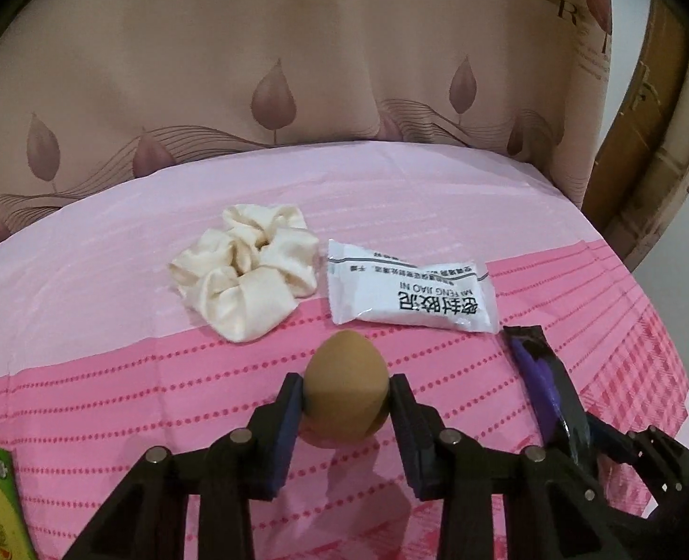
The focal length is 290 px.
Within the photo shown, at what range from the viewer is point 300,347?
0.156 meters

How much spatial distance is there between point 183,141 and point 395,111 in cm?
25.0

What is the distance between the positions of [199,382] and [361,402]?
9.1 centimetres

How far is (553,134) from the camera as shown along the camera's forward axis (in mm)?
382

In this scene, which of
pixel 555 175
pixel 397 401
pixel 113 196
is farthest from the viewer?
pixel 555 175

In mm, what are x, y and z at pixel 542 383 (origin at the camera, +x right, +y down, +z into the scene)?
(125, 63, 143)

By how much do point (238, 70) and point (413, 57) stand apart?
0.197 meters

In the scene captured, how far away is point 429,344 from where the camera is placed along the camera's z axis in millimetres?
167

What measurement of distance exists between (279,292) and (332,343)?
5.6 cm

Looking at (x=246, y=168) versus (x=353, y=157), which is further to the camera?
(x=353, y=157)

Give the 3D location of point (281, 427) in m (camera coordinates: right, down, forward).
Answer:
(-0.019, 0.045, 0.078)

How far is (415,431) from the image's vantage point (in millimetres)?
77

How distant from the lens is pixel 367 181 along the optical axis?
0.903 ft

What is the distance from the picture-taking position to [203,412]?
123 millimetres

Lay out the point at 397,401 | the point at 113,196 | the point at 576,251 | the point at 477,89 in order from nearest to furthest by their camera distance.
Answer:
the point at 397,401, the point at 113,196, the point at 576,251, the point at 477,89

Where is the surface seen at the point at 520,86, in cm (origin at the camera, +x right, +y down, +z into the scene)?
(27.6, -31.6, 31.8)

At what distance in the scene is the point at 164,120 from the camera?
0.223 meters

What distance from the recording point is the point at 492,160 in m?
0.381

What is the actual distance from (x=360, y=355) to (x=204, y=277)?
0.097 metres

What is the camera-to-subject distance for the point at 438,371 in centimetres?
15.7

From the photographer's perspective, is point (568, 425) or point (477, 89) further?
point (477, 89)

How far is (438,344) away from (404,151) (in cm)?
25.7

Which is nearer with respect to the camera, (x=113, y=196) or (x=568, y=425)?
(x=568, y=425)
